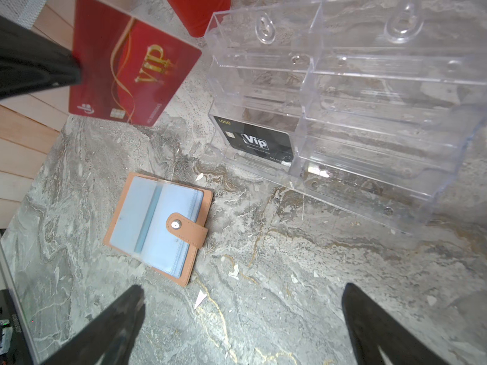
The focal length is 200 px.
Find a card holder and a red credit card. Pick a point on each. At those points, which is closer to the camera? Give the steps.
Card holder: pixel (155, 202), depth: about 27.5 cm
Red credit card: pixel (137, 64), depth: about 11.2 cm
Compare the depths: 11.2 < 27.5
Closer: red credit card
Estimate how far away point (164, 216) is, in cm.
25.9
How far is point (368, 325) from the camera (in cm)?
7.7
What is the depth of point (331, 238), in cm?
18.3
